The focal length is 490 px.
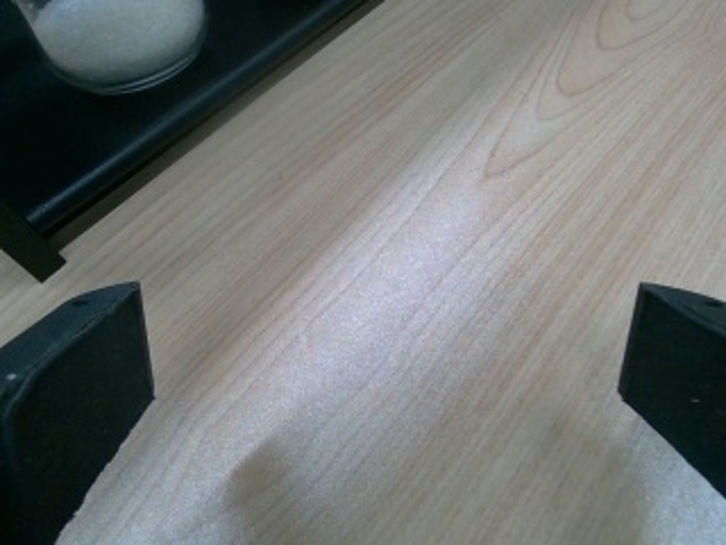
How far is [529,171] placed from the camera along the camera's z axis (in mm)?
151

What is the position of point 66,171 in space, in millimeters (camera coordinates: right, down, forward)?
(-101, -34, 161)

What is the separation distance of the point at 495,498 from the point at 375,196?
9.0cm

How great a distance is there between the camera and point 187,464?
0.111m

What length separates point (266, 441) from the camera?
0.368 feet

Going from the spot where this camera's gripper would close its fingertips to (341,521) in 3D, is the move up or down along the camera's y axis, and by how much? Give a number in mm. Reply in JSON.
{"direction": "down", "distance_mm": 43}

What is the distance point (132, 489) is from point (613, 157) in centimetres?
15.7

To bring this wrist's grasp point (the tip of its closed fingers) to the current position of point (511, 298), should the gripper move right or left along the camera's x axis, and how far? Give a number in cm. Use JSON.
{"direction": "right", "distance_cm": 3.4}

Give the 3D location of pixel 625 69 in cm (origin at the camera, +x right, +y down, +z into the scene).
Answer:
(8.9, -6.9, 17.2)

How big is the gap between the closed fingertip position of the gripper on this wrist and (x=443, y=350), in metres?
0.021

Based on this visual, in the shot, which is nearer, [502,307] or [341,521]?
[341,521]

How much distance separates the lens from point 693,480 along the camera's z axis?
0.323 feet

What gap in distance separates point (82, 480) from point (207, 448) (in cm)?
4.4

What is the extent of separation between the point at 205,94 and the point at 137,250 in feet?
0.205

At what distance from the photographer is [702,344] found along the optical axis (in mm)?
74

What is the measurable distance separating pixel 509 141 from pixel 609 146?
29 mm

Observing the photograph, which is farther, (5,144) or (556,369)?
(5,144)

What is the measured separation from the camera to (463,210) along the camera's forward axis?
145 millimetres

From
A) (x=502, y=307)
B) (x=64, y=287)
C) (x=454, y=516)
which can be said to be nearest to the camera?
(x=454, y=516)

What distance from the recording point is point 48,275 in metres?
0.150

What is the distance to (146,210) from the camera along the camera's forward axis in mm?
163

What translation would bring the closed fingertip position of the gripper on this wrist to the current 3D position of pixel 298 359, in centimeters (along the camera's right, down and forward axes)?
(-1.9, 1.4, 0.9)

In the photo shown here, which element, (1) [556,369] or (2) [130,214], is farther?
(2) [130,214]

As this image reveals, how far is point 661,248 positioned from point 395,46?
5.00 inches

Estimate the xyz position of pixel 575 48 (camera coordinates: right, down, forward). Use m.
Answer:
(0.077, -0.081, 0.182)

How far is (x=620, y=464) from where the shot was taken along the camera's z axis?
101 millimetres

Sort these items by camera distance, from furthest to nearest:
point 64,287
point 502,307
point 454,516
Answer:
1. point 64,287
2. point 502,307
3. point 454,516
